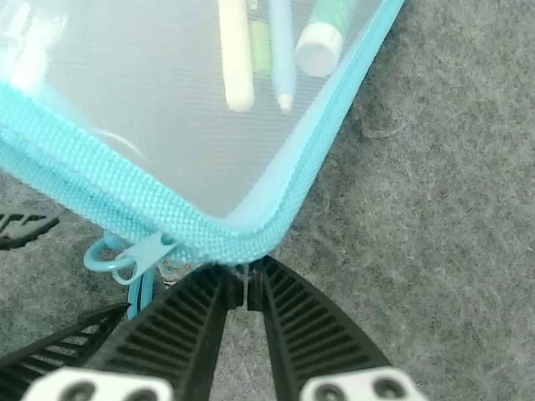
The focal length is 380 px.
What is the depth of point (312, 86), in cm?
19.1
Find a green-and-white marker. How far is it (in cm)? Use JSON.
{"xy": [322, 38], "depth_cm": 19.3}
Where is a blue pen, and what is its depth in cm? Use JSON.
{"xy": [280, 50], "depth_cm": 19.3}
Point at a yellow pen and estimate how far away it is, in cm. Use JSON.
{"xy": [236, 58], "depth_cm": 19.1}
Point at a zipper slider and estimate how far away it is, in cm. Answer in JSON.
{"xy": [143, 253], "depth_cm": 10.0}
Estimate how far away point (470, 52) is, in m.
0.227
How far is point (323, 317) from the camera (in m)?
0.096
